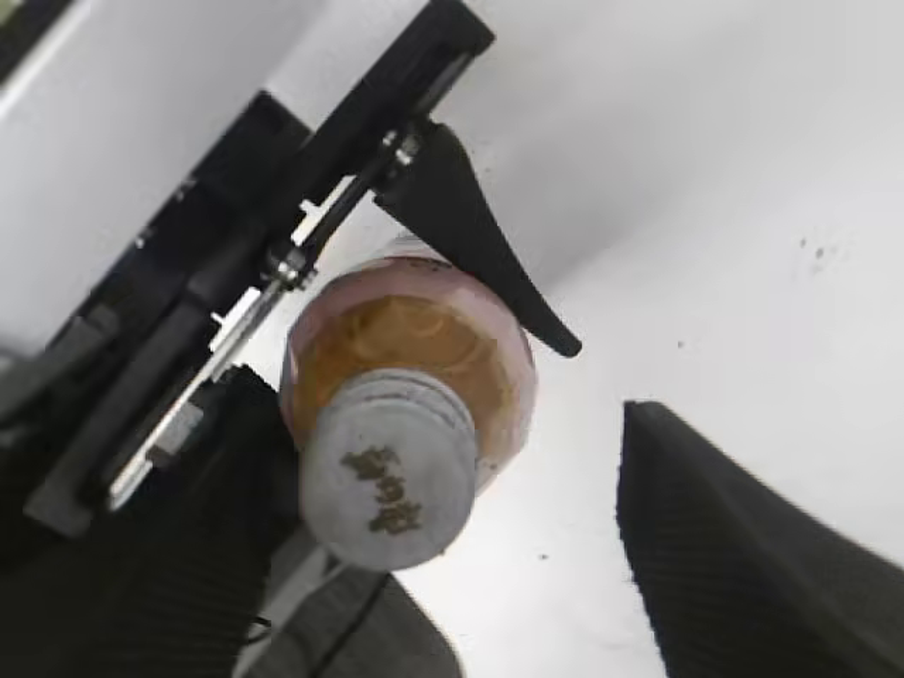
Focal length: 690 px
1. My fingers vs the cap at column 389, row 468: how far apart, left to right?
Left by 1.0 centimeters
2. How far away does the cap at column 389, row 468 sit from the point where this was shot?
~11.1 centimeters
